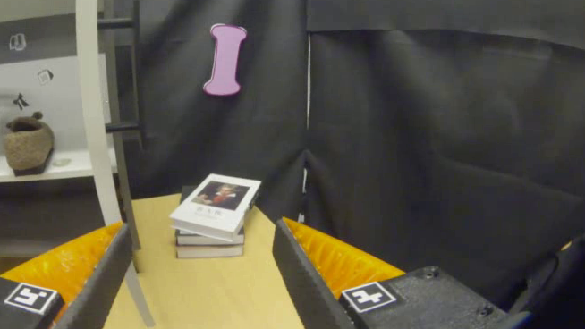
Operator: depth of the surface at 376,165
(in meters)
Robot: 1.015 meters
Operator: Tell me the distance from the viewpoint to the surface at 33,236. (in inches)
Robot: 15.7 inches
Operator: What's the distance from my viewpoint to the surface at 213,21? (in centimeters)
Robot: 87.7 centimeters
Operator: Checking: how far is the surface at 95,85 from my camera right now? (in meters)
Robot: 0.156 meters
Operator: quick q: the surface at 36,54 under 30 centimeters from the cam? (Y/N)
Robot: N
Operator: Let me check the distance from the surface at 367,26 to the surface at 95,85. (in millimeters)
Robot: 914 millimeters
